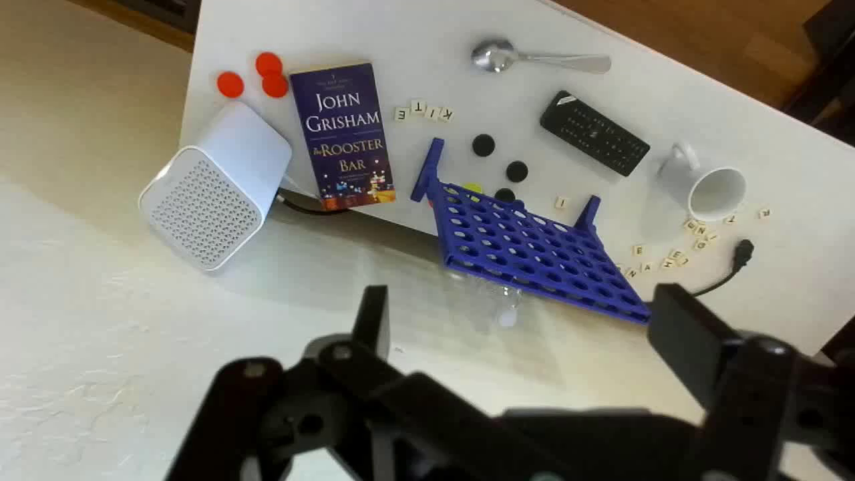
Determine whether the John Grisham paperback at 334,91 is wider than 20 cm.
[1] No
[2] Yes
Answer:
1
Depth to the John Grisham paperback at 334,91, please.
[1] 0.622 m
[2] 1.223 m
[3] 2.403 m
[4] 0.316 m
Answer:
1
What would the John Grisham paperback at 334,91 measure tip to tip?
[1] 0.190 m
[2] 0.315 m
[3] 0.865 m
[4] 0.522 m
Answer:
1
